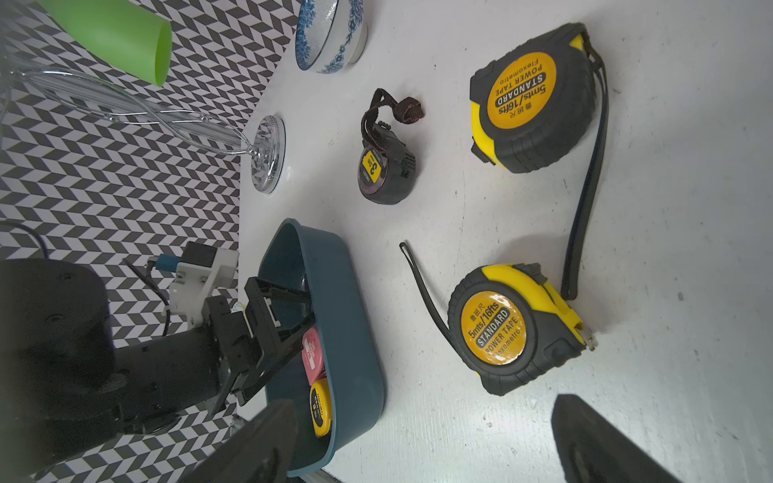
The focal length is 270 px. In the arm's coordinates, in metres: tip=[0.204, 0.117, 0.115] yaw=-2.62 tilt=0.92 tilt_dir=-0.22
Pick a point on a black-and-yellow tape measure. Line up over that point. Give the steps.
Black-and-yellow tape measure: at (501, 330)
Going straight down, the gripper lands at: (508, 364)
Offset right in the image ≈ -0.003 m
Offset up in the image ≈ 0.018 m
Image right, in the arm's axes = (cos(yaw), sin(yaw)) = (cos(-2.62), sin(-2.62)) = (-0.867, -0.498)
Image up, in the arm's axes = (-sin(yaw), cos(yaw)) = (0.498, -0.867)
Move = offset right · image right + offset up · image up = -0.003 · (-0.867, -0.498) + 0.018 · (0.498, -0.867) = (0.012, -0.014) m
New position = tip + move = (0.204, 0.117) + (0.012, -0.014) = (0.216, 0.103) m
Distance to move = √(0.012² + (-0.014)²) = 0.018 m
Lined up already (within 0.02 m)? 0.018 < 0.02, so yes
